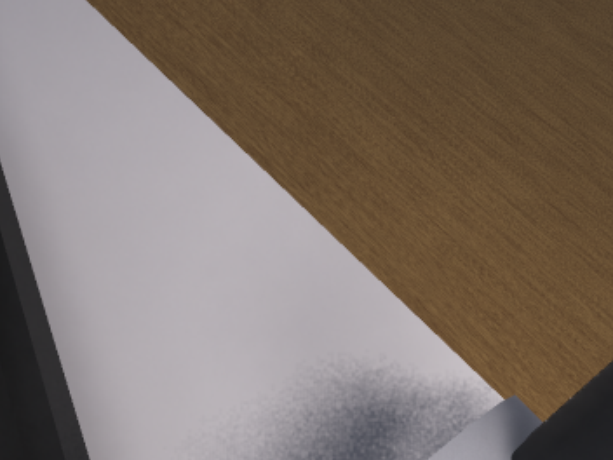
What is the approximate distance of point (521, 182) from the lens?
7.841 ft

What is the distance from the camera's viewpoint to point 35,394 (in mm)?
427

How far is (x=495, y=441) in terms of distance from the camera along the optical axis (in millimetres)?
290

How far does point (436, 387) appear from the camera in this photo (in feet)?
2.040
